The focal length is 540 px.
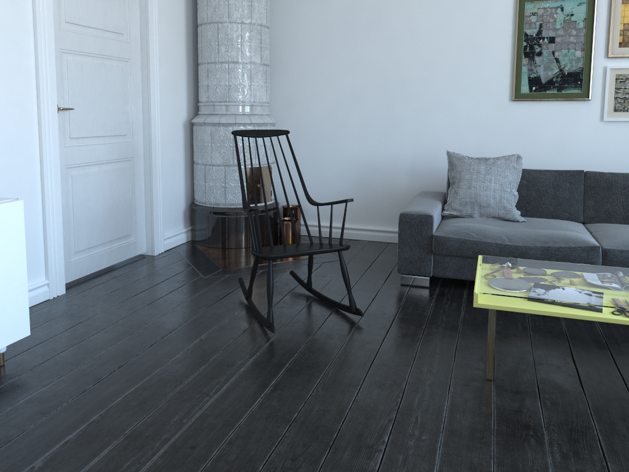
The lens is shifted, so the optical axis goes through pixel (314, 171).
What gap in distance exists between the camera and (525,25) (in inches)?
165

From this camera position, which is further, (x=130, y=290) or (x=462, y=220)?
(x=462, y=220)

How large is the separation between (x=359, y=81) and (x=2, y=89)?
8.93 feet

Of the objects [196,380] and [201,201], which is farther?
[201,201]

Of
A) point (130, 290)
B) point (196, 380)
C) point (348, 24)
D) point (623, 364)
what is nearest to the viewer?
point (196, 380)

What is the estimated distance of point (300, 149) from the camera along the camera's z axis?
4.87 meters

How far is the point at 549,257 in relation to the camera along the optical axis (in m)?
3.18

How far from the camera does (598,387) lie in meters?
2.23

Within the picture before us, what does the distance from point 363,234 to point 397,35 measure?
172cm

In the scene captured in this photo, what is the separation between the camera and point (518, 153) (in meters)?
4.29

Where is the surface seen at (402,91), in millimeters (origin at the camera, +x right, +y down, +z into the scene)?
(738, -671, 4528)

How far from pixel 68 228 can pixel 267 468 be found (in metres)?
2.31

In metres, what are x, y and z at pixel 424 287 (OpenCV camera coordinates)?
(0.71, 0.75, 3.48)

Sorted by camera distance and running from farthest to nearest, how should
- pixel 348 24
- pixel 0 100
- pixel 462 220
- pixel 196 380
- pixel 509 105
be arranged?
pixel 348 24, pixel 509 105, pixel 462 220, pixel 0 100, pixel 196 380

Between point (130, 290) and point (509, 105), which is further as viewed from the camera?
point (509, 105)

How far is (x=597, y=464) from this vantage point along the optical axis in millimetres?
1739

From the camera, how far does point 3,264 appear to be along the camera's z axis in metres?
2.27

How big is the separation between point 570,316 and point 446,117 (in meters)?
2.56

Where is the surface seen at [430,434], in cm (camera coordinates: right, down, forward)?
(41, 92, 189)

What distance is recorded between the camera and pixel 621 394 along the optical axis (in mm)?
2169

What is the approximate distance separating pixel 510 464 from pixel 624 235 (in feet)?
6.74

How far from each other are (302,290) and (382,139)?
1.72 metres

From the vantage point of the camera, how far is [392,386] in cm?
222
